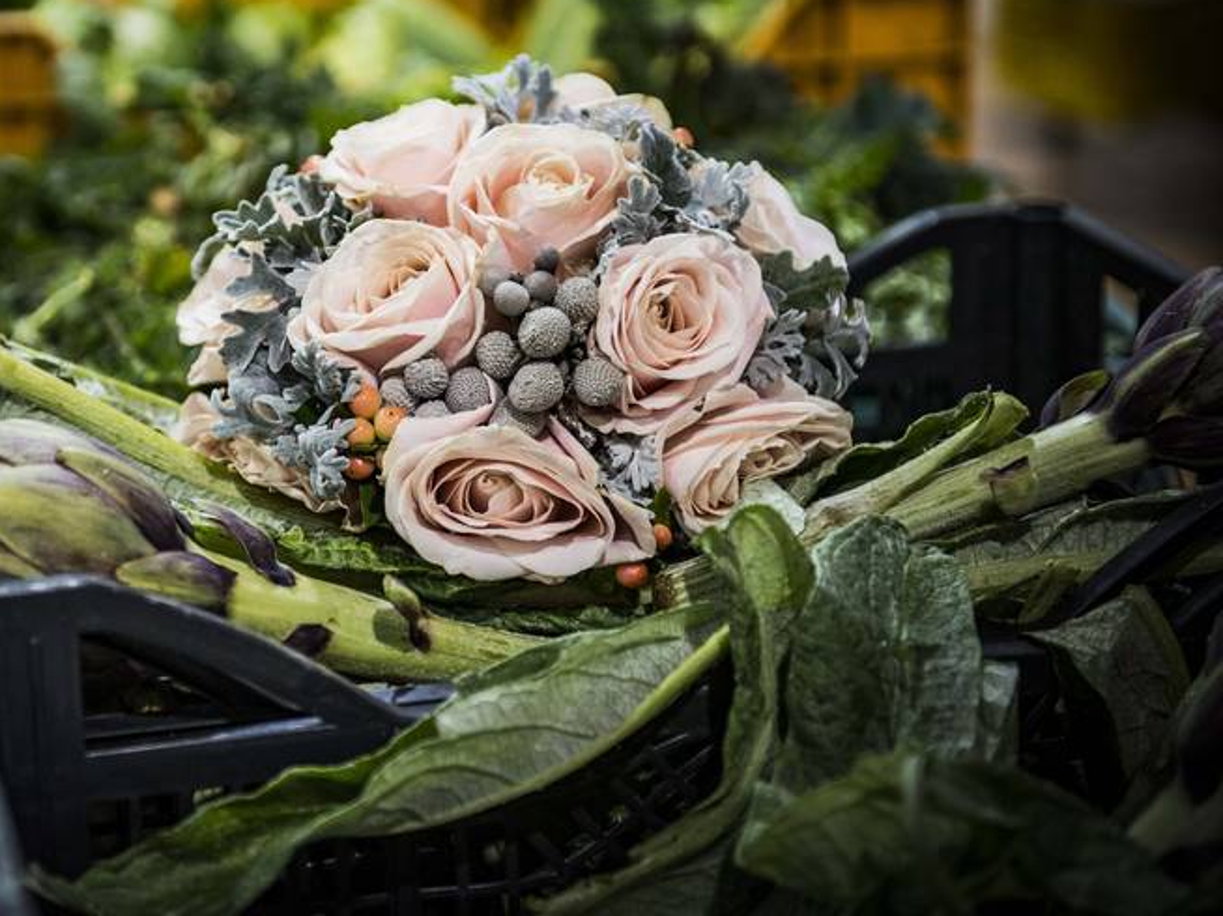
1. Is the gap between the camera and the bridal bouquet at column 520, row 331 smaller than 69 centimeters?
No
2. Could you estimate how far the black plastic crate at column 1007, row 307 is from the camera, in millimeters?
1253
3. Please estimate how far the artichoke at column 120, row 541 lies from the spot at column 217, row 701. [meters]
0.056
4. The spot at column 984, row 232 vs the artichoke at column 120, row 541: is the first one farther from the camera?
Yes
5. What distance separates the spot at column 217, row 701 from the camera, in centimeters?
95.6
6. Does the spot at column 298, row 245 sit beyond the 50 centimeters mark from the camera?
Yes
